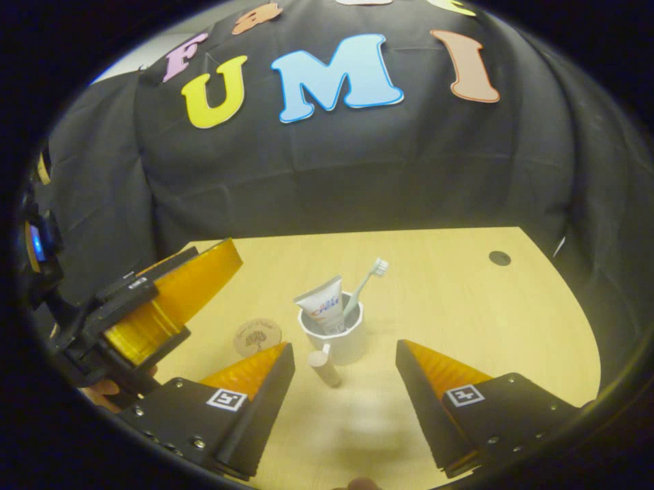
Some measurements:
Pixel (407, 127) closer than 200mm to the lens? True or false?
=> false
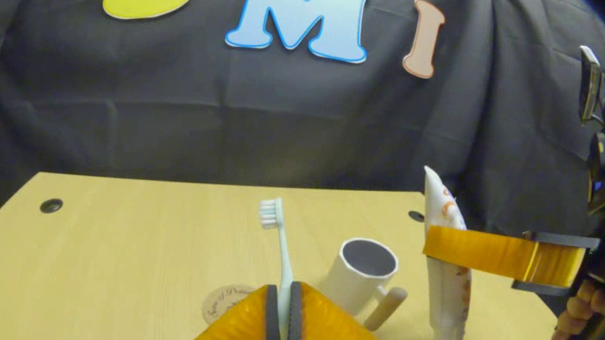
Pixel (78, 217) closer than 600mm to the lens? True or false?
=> true
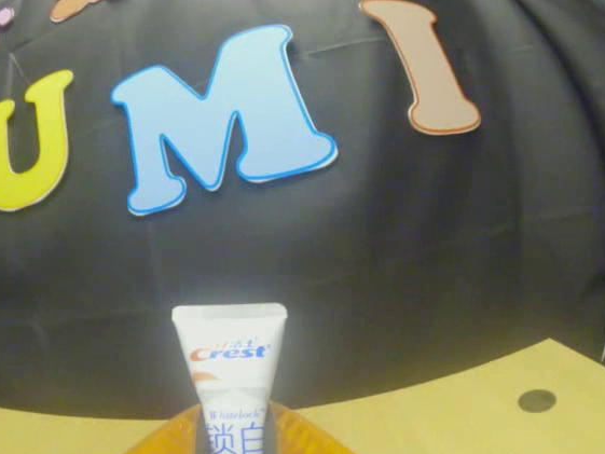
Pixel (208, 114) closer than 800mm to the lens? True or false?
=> true
